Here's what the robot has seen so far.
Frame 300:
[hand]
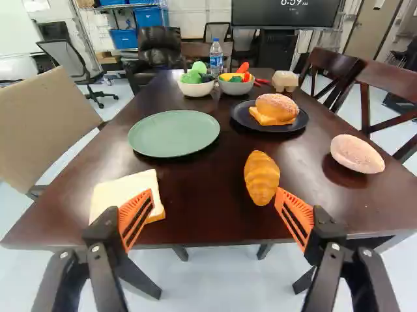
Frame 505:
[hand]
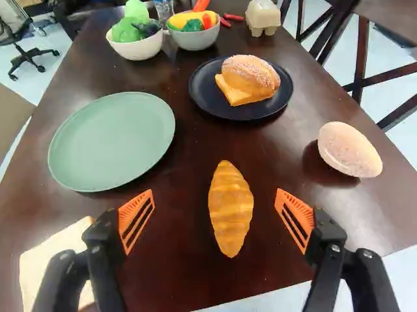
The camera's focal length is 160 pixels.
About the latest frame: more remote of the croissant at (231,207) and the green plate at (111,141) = green plate
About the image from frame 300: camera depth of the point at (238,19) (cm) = 234
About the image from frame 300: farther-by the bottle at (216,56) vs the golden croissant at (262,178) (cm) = 38
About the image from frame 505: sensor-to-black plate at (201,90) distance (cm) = 38
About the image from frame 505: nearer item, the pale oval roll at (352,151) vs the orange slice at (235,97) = pale oval roll
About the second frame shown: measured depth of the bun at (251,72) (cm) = 30
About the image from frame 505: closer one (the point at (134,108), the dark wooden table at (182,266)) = dark wooden table at (182,266)
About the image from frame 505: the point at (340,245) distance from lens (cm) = 10
